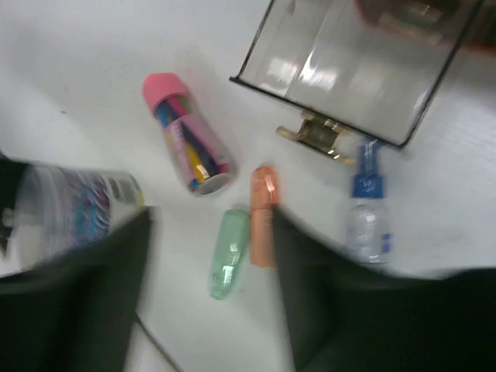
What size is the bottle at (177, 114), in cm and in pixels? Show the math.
True size ≈ 12.6 cm
Opposite edges: (156, 74), (216, 189)
Size in the image = √((216 - 156)² + (189 - 74)²) = 130 px
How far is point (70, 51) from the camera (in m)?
0.468
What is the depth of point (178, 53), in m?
0.362
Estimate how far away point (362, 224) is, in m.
0.230
